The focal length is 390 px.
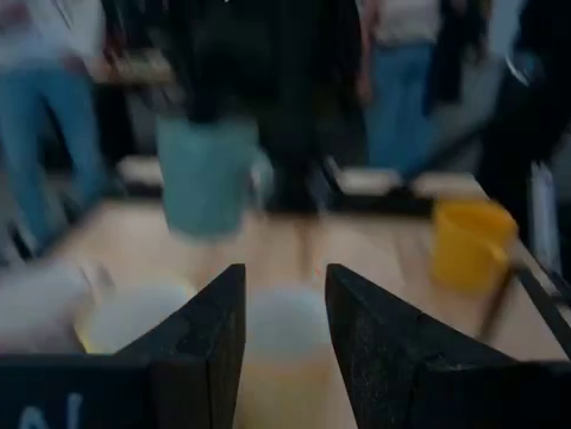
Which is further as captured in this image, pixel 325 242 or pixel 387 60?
pixel 387 60

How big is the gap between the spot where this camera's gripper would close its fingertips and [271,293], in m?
0.190

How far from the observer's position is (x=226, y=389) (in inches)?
2.91

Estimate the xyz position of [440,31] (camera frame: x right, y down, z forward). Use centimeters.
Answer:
(79.3, -93.9, 203.7)

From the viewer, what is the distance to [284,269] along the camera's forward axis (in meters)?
0.552

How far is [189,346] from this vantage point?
0.201 feet

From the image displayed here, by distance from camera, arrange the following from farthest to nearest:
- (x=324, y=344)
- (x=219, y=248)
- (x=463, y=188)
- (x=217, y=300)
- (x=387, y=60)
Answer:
(x=387, y=60) > (x=463, y=188) > (x=219, y=248) > (x=324, y=344) > (x=217, y=300)

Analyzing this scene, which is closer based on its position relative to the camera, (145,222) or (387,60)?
(145,222)

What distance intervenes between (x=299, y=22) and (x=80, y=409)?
1.953 feet

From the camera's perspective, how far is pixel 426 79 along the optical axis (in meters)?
2.138

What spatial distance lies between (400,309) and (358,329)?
1.0 centimetres

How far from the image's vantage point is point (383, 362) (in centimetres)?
7.2

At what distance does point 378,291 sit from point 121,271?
52.5cm

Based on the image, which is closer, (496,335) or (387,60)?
(496,335)

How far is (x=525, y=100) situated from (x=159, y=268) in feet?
2.036

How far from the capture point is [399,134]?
2.261 meters

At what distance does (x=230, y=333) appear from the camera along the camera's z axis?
0.076 meters

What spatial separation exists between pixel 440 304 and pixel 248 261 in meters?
0.265

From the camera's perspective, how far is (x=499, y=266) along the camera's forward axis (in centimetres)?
49.8

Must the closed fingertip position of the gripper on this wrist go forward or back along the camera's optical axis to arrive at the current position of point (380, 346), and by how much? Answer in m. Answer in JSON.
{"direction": "back", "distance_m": 0.037}

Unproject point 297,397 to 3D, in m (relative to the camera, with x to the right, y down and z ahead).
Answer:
(0.008, 0.127, 0.266)

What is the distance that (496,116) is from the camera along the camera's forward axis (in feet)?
2.159

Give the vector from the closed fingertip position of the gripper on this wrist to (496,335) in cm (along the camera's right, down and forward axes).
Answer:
(23.7, 11.8, 34.2)

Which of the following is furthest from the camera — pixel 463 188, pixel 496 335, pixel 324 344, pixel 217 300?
pixel 463 188

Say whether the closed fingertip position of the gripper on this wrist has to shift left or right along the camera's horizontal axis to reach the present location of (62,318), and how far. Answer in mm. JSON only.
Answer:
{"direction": "left", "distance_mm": 165}

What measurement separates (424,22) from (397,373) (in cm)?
229.7

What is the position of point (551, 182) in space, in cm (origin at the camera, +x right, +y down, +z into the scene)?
(42.8, -5.1, 65.1)
